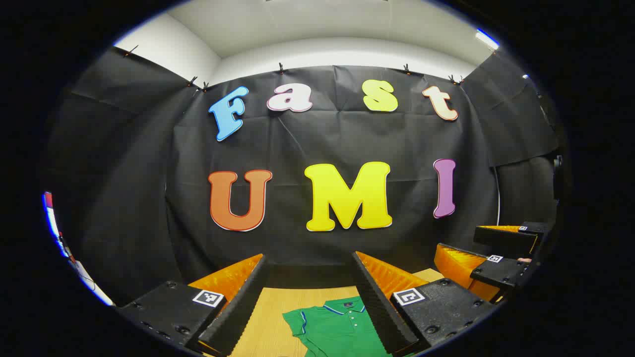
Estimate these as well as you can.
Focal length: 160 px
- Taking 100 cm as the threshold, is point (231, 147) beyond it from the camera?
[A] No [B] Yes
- A
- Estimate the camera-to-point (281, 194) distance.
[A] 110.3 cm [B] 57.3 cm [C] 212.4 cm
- B
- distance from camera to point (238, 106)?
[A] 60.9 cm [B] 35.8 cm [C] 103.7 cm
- A
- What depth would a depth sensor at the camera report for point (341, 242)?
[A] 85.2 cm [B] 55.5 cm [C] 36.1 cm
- B
